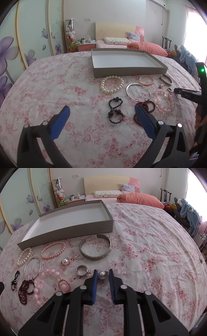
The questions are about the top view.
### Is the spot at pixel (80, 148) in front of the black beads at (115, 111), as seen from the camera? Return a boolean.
true

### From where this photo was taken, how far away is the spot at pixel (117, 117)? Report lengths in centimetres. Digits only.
14.9

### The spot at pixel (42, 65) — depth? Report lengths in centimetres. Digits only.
32.8

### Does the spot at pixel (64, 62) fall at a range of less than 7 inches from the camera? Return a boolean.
false

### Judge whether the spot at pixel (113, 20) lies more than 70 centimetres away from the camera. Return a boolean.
true

